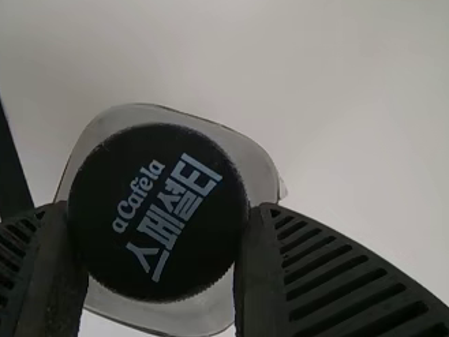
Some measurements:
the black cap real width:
37 mm
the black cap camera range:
110 mm
